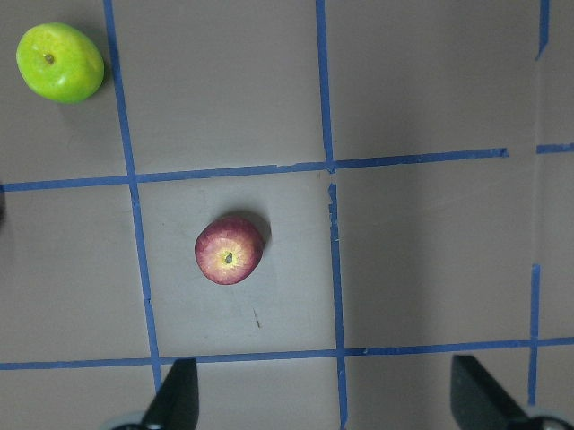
In the picture, is moving to the green apple seen at (60, 63) from the centre a move towards or away from the right edge?
=> Away from
If the green apple seen at (60, 63) were packed so it is in the same image column as the red apple seen at (230, 244), would that mean pushing it left?
=> No
As the wrist camera sees it, which direction, left or right, brings the gripper toward contact with the red apple seen at (230, 244)?
=> Left
